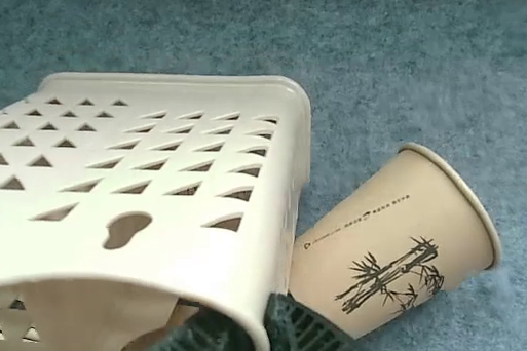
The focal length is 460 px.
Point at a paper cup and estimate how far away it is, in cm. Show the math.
Location: (394, 243)
Edge pixels: (344, 199), (430, 297)
Span in pixels = √((430 - 344)² + (297 - 199)²) = 130 px
Physical span ≈ 6.4 cm
Distance from the camera = focal length · physical span / span in pixels = 460 · 6.4 / 130 = 22.6 cm
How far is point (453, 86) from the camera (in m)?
0.290
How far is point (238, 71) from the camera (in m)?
0.297
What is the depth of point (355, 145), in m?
0.282
